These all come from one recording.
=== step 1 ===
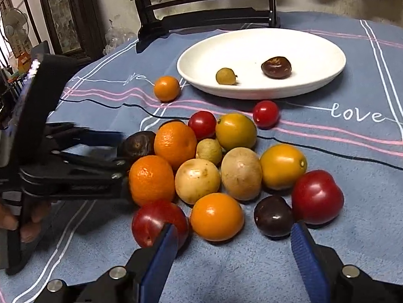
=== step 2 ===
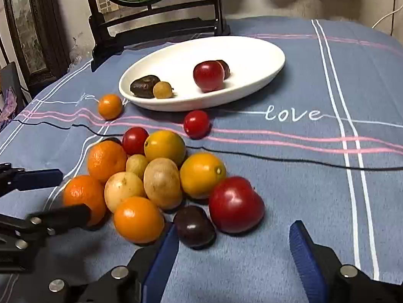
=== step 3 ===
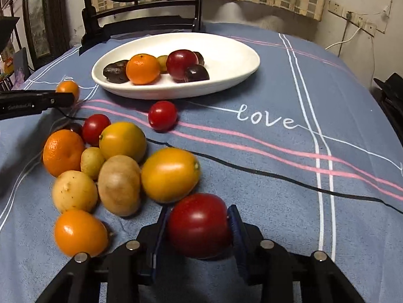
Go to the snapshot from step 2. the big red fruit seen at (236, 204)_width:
0.036 metres
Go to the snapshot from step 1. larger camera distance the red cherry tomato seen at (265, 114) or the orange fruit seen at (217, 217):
the red cherry tomato
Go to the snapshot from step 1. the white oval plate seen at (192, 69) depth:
0.347 metres
